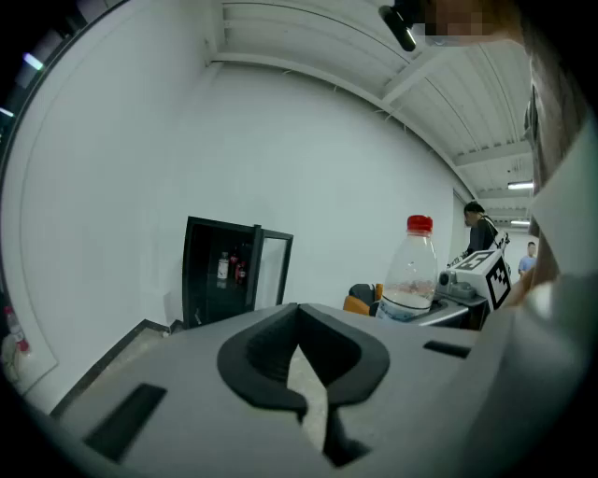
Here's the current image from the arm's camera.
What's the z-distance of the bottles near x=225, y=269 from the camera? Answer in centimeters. 83.5 centimeters
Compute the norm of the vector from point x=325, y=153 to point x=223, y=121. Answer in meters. 0.910 meters
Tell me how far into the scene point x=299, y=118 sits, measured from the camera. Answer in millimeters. 1049 millimeters
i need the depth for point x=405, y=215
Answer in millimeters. 1426 millimeters
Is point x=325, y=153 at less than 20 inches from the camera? no
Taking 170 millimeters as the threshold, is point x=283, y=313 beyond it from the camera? no
